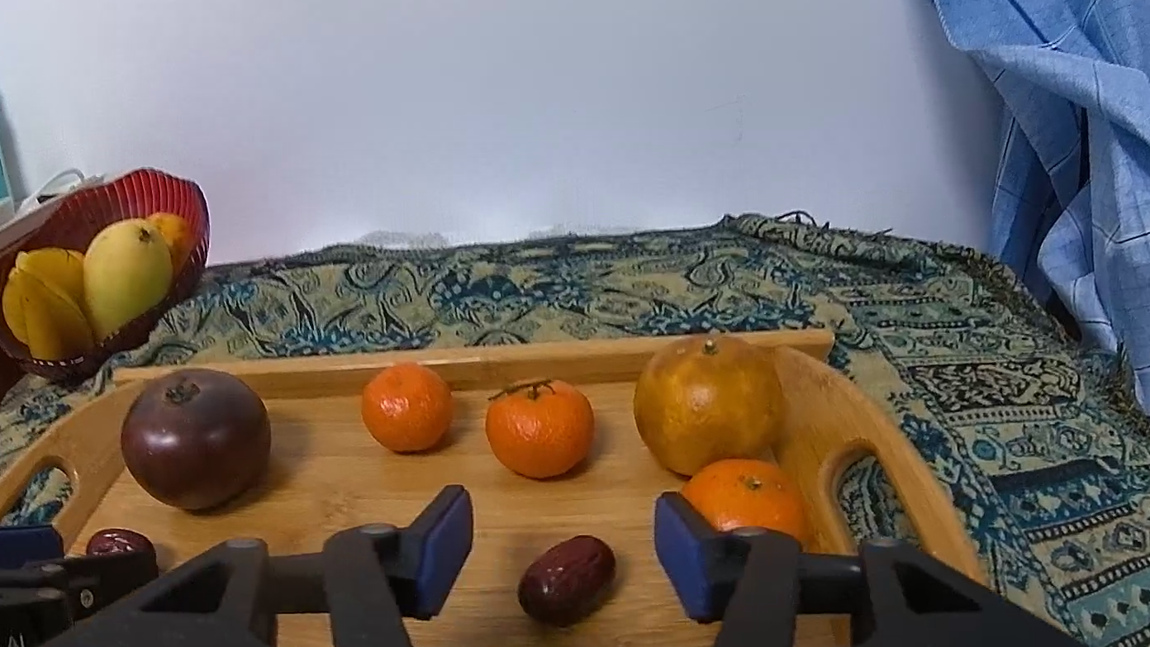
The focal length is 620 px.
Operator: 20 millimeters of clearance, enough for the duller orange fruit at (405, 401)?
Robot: No
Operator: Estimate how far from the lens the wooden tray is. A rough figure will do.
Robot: 230 millimeters
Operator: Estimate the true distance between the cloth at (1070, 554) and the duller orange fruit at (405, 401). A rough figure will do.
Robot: 271 millimeters
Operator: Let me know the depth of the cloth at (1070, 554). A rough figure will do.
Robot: 168 millimeters
